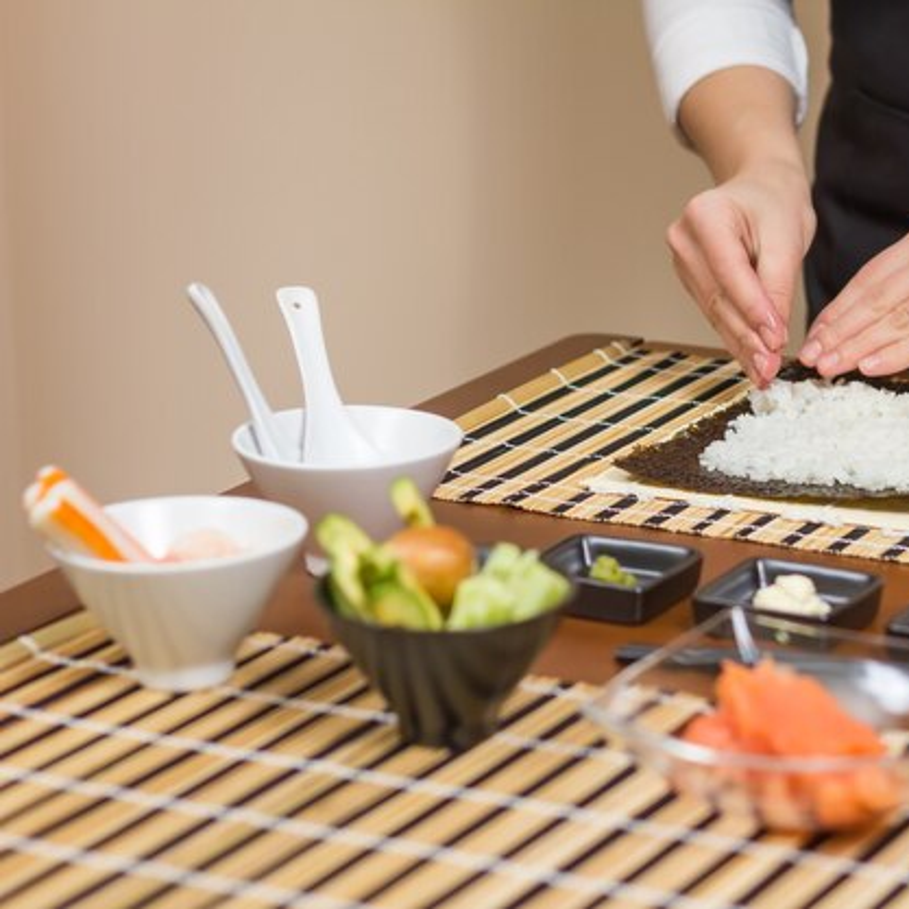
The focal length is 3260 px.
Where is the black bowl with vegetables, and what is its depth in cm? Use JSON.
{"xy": [434, 631], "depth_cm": 118.8}
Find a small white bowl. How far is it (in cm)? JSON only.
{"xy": [192, 591], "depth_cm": 125.7}
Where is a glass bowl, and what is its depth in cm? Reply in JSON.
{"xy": [855, 674], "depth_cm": 122.6}
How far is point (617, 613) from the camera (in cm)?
136.6
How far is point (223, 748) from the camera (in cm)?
124.2
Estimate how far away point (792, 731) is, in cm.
114.7
